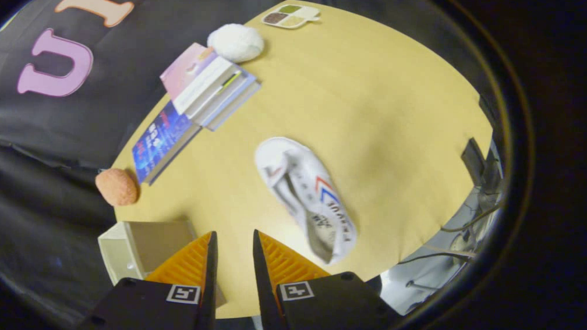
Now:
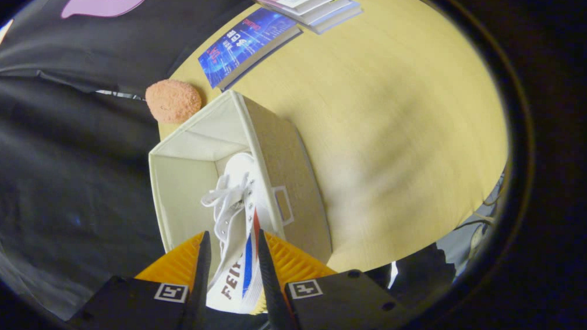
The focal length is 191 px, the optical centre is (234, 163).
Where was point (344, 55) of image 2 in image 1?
[229, 156]
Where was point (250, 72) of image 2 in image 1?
[162, 173]
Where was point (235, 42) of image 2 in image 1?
[153, 141]
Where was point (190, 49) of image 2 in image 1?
[130, 130]
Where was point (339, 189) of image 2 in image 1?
[225, 270]
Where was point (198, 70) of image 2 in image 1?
[132, 162]
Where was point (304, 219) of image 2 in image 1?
hidden
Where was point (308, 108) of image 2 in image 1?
[200, 208]
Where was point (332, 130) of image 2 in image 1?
[216, 227]
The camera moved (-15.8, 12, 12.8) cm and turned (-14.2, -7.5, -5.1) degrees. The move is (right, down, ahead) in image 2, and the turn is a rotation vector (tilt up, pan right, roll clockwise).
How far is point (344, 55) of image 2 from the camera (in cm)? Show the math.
Same point in image 1: (229, 156)
Lens distortion: too large to triangulate
Estimated depth ≈ 25.7 cm
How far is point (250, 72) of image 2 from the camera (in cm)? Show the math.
Same point in image 1: (162, 173)
Lens distortion: too large to triangulate
Estimated depth ≈ 38.9 cm
